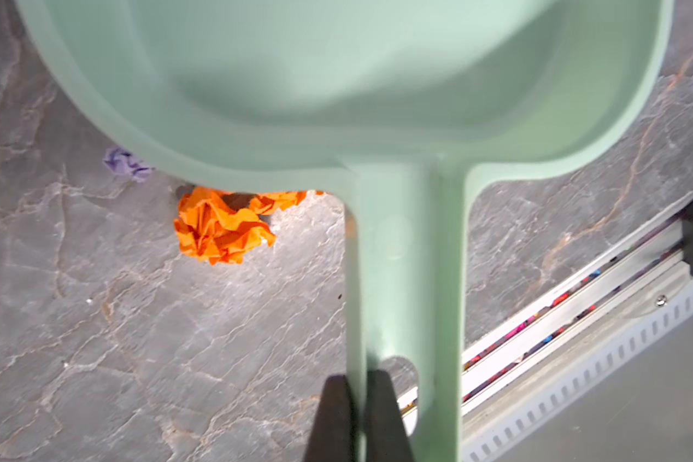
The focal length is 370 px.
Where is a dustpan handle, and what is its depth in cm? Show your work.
Location: (406, 209)
Endpoints: (347, 336), (463, 339)
Apparent span = √((463 − 347)² + (339 − 336)²) = 116 px
Physical span ≈ 2.7 cm
Distance = focal length × physical span / apparent span = 370 × 2.7 / 116 = 8.6 cm
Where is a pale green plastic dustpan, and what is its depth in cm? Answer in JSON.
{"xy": [392, 36], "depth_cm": 10.4}
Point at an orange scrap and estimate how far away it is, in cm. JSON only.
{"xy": [220, 232], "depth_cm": 14.7}
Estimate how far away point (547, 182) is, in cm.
20.3
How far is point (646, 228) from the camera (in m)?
0.247
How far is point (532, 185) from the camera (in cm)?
20.0
